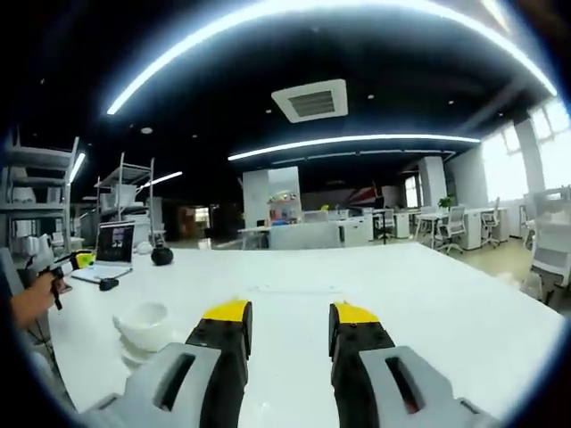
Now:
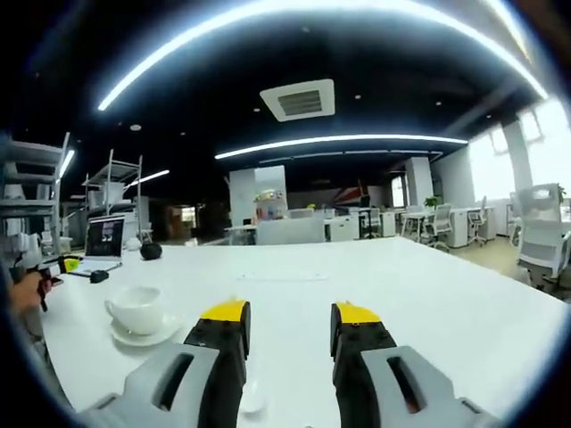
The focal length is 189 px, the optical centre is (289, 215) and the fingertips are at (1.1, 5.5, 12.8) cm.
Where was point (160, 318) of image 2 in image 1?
[169, 335]
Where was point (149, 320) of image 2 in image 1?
[158, 338]
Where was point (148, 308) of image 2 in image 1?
[157, 327]
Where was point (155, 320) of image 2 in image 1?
[164, 337]
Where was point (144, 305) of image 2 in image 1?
[153, 325]
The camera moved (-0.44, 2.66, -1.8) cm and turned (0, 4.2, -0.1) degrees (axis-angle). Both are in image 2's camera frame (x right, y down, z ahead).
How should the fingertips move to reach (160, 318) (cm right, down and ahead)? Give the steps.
In image 1: (169, 335)
Lens distortion: too large to triangulate
Estimated depth: about 21.6 cm
Right of the camera: about -20.9 cm
Down from the camera: about 16.8 cm
Offset = (right, down, depth) - fingertips = (-20.9, 16.8, 21.6) - (1.1, 5.5, 12.8) = (-22.0, 11.3, 8.8) cm
If I closed now, would that point be between the fingertips? no
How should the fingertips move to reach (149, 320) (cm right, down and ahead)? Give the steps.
In image 1: (158, 338)
Lens distortion: too large to triangulate
Estimated depth: about 19.2 cm
Right of the camera: about -21.3 cm
Down from the camera: about 16.0 cm
Offset = (right, down, depth) - fingertips = (-21.3, 16.0, 19.2) - (1.1, 5.5, 12.8) = (-22.4, 10.5, 6.4) cm
If I closed now, would that point be between the fingertips? no
